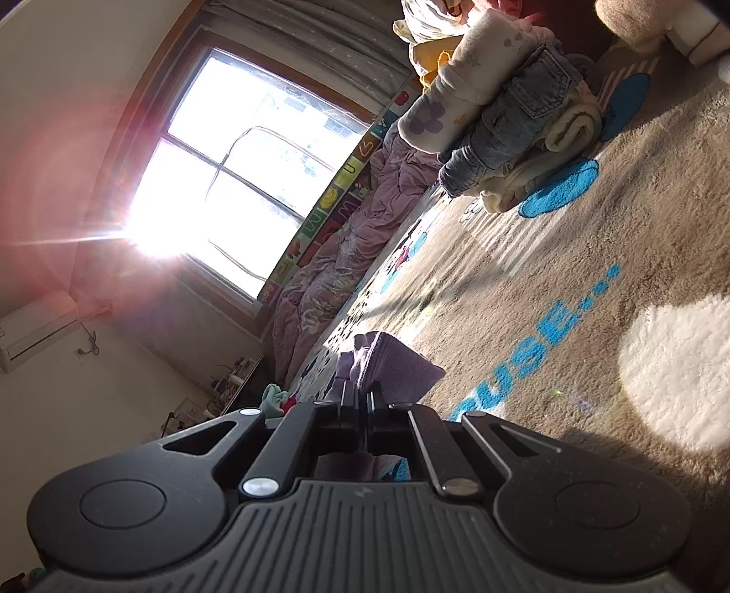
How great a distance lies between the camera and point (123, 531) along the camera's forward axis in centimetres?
3.5

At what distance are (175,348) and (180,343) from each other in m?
0.08

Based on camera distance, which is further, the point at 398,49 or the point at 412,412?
the point at 398,49

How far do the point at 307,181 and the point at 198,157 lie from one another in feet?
2.61

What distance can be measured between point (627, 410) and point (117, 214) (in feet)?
9.36

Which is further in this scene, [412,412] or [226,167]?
[226,167]

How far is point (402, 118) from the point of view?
1.234 feet

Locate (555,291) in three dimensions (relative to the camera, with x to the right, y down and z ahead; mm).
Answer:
(128, -11, 197)

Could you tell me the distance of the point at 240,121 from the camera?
70.90 inches

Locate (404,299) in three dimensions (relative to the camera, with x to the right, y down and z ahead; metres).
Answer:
(0.072, -0.013, 0.555)

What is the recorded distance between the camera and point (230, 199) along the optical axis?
6.540 ft

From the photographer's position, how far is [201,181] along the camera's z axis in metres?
1.95

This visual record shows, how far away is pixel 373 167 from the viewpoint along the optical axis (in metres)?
1.69

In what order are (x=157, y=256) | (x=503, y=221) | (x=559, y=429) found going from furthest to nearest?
(x=157, y=256) → (x=503, y=221) → (x=559, y=429)

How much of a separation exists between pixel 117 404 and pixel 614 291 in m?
2.55

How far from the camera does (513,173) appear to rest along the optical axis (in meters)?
0.35

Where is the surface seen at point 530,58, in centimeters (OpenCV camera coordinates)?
(17.2, -25.4, 24.2)

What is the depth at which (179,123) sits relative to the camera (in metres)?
1.83

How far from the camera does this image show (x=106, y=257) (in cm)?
216.4

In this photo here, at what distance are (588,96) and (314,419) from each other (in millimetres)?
394

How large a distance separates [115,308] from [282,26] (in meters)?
2.46

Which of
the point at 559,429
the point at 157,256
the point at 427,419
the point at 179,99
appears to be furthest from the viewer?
the point at 157,256
